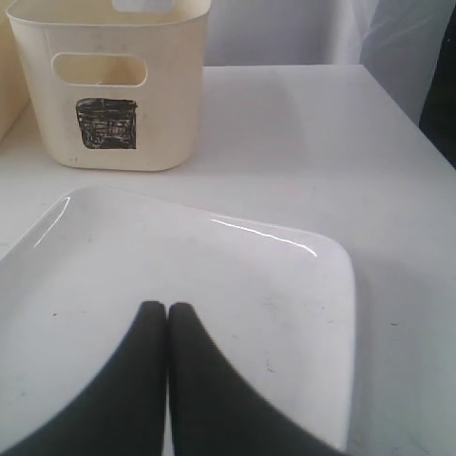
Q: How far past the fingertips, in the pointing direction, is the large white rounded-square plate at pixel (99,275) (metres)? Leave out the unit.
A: 0.213
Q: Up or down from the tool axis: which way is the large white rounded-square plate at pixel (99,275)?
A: down
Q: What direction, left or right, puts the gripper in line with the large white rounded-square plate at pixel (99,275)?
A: left
